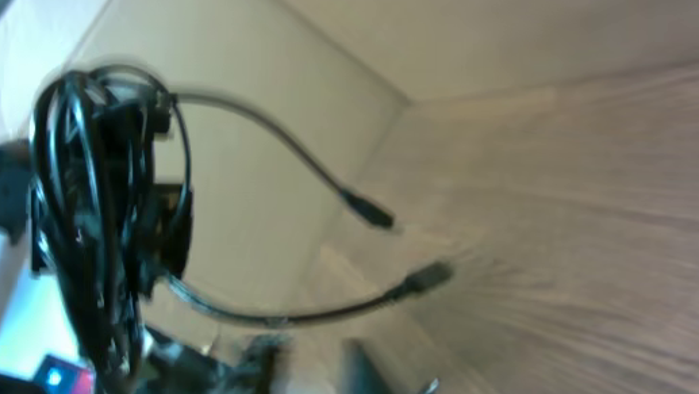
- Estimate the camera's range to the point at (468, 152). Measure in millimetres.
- 720 mm
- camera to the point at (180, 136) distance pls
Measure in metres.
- 0.918 m
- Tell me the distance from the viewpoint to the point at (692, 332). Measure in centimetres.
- 33.3 cm
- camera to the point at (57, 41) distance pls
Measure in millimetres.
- 817 mm
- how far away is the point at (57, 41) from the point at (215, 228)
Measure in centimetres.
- 49.2 cm
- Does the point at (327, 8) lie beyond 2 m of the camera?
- nope
